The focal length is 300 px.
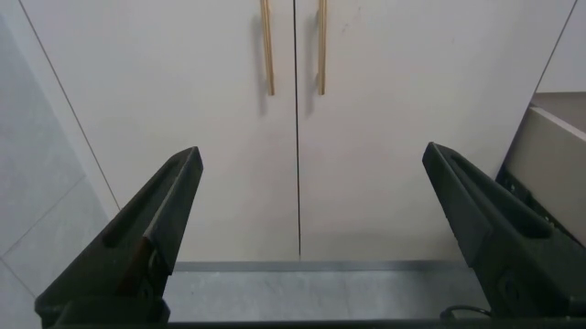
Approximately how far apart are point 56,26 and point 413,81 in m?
0.526

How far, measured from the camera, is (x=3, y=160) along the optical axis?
1.388ft

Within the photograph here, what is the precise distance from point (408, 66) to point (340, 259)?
462 millimetres

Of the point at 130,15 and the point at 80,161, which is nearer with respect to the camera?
the point at 130,15

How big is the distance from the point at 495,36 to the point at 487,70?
1.94 inches

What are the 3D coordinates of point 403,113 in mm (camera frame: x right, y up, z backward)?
(181, 88, -489)

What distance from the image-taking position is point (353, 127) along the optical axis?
0.505m

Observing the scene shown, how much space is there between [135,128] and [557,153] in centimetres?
67.3

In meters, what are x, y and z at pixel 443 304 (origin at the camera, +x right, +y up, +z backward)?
(0.375, -0.343, -0.737)

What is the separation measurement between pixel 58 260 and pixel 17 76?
30.8cm

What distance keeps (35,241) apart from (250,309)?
47.1 cm

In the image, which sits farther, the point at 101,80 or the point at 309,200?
the point at 309,200

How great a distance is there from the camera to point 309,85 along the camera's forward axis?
0.463 m

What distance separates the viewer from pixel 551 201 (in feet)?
1.507

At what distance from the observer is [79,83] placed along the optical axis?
468 mm

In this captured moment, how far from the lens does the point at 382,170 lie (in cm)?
55.7

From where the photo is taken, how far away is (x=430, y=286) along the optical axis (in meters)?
0.766

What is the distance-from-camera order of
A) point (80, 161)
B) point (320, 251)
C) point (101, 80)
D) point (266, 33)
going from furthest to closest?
point (320, 251) → point (80, 161) → point (101, 80) → point (266, 33)

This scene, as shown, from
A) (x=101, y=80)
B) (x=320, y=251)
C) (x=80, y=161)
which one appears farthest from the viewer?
(x=320, y=251)

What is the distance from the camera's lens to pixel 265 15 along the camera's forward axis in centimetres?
38.5

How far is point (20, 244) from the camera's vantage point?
0.452 metres

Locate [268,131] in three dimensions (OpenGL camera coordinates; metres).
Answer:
(-0.041, 0.062, -0.511)

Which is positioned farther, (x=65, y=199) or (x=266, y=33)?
(x=65, y=199)
